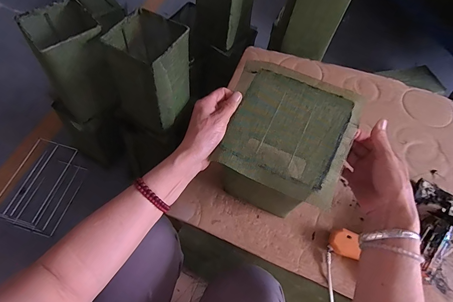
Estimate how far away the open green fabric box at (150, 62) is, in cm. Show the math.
Edge pixels: (146, 9), (146, 127)
Real span ≈ 29.2 cm
Span in pixels = 127 - 9 = 118 px
Focal length ≈ 290 px
Depth = focal length · real span / span in pixels = 290 · 29.2 / 118 = 71.8 cm
